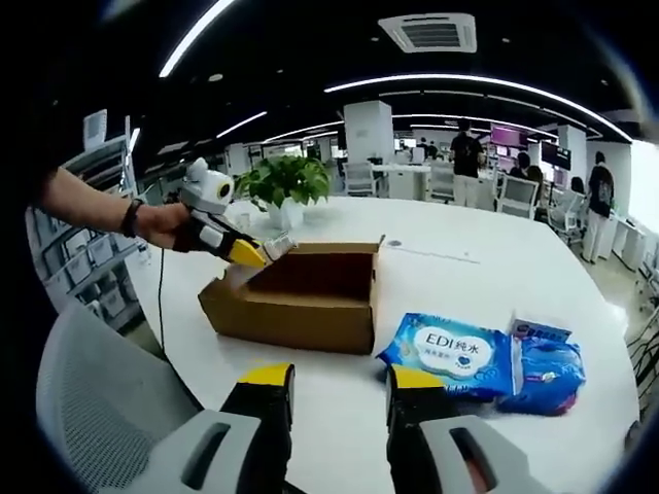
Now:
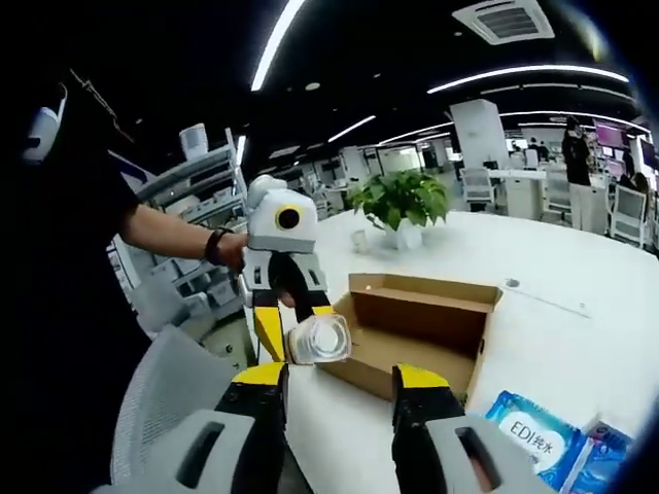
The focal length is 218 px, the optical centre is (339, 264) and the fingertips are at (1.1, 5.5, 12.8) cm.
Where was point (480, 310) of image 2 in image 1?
[365, 252]
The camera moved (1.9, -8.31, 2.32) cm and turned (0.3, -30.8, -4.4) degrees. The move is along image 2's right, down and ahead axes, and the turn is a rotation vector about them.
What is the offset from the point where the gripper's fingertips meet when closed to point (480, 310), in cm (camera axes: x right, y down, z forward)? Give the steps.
Match in image 1: (365, 252)
Lens distortion: too large to triangulate
Estimated depth ≈ 28.9 cm
Right of the camera ≈ 22.4 cm
Down from the camera ≈ 7.2 cm
From the fingertips = (right, down, depth) - fingertips = (22.4, 7.2, 28.9) - (1.1, 5.5, 12.8) = (21.3, 1.7, 16.1) cm
Would the fingertips close on that exact spot? no
